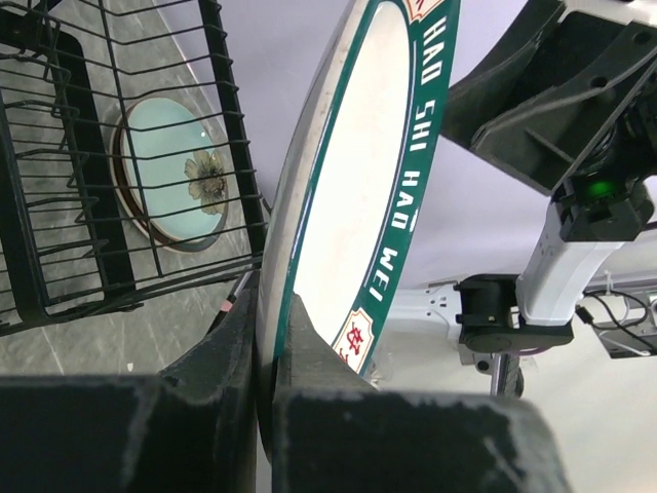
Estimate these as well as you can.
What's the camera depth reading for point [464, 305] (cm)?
59.9 centimetres
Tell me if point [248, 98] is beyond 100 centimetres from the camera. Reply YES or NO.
NO
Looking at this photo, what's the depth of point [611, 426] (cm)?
128.0 centimetres
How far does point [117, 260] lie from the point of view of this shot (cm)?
44.8 centimetres
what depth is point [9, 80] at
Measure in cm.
43.4 centimetres
